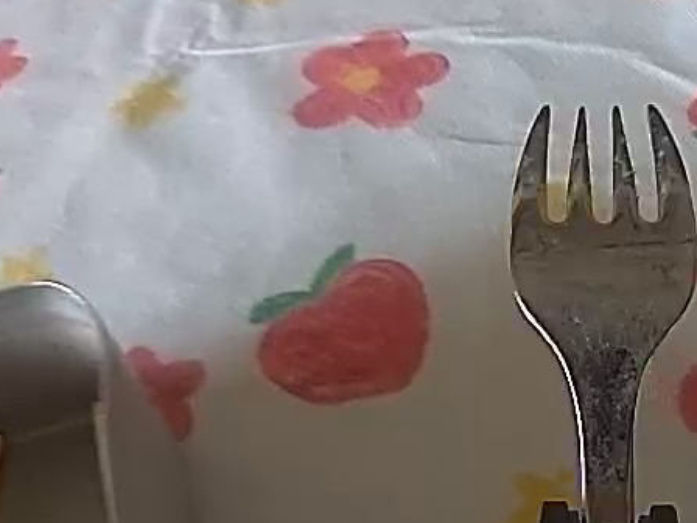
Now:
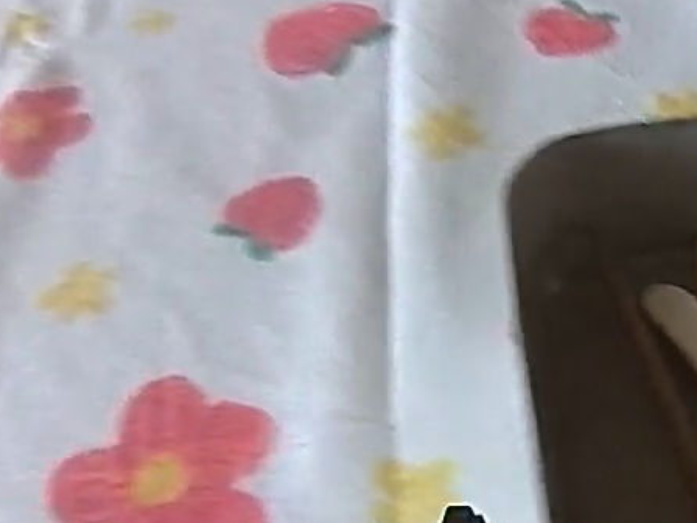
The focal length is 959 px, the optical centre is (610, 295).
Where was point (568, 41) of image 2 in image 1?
out of view
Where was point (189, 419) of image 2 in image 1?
out of view
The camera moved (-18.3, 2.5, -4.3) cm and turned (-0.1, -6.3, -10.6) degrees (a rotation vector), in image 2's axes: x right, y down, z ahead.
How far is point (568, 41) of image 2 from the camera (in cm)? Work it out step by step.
Same point in image 1: out of view, so can't triangulate
Depth ≈ 36.0 cm
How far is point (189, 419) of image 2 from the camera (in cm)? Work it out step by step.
Same point in image 1: out of view, so can't triangulate
Depth ≈ 25.4 cm
